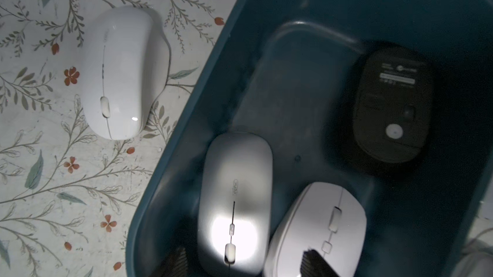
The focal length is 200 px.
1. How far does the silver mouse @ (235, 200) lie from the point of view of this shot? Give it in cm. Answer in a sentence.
Along the camera's viewing axis, the silver mouse @ (235, 200) is 14.8 centimetres out.
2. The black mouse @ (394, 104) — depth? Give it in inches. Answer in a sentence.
The black mouse @ (394, 104) sits 5.5 inches from the camera.
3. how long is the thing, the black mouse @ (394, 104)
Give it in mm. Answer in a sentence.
The overall length of the black mouse @ (394, 104) works out to 89 millimetres.
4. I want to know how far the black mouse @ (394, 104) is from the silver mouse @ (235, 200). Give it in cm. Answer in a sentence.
The straight-line distance between the black mouse @ (394, 104) and the silver mouse @ (235, 200) is 13.1 centimetres.
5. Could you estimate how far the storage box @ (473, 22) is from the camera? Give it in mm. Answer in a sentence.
The distance between the lens and the storage box @ (473, 22) is 116 millimetres.
